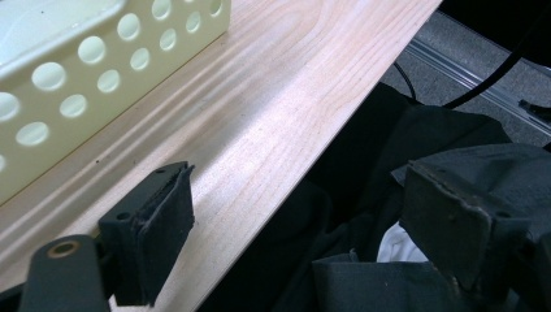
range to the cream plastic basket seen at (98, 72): 3.9in
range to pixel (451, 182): 3.0in
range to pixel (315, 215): 8.4in
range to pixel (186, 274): 4.0in
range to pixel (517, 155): 9.7in
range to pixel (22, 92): 3.2in
